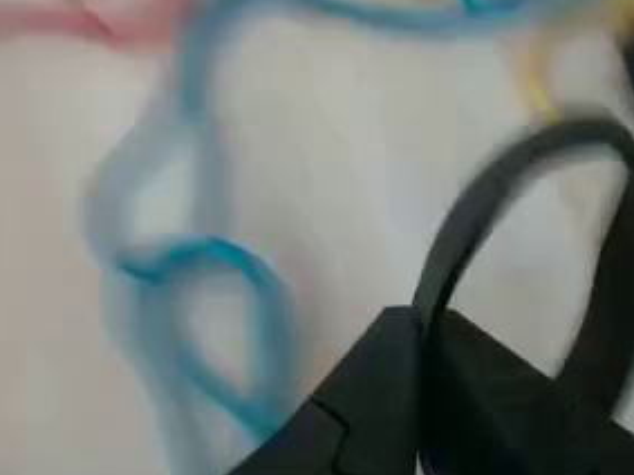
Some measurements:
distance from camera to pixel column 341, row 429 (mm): 69
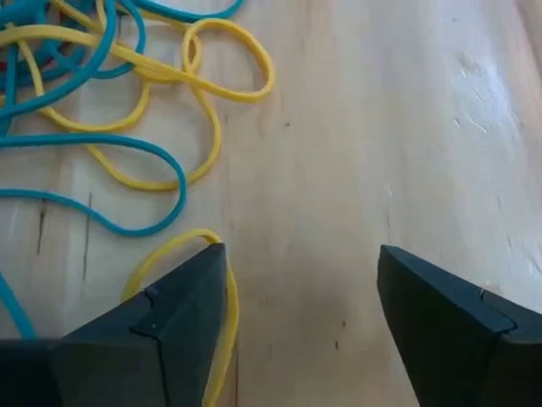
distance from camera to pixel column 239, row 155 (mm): 121
